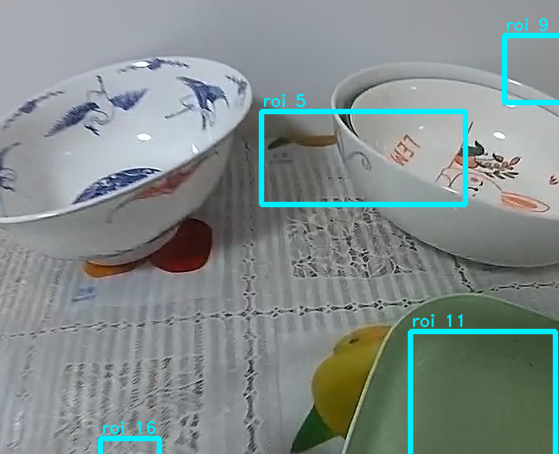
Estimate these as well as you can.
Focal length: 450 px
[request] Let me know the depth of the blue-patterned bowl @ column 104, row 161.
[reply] approximately 30.9 cm
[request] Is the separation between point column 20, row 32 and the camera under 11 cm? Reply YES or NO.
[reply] NO
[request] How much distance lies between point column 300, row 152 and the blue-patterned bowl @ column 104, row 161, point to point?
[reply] approximately 14.5 cm
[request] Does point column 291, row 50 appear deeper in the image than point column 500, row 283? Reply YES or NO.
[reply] YES
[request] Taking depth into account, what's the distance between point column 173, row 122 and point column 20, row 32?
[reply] approximately 14.9 cm
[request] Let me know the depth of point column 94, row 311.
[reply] approximately 23.4 cm
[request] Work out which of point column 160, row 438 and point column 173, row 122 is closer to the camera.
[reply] point column 160, row 438
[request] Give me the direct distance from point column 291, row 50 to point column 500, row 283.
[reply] approximately 21.9 cm
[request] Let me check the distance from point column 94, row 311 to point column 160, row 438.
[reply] approximately 9.0 cm
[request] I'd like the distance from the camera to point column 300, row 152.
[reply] approximately 34.5 cm
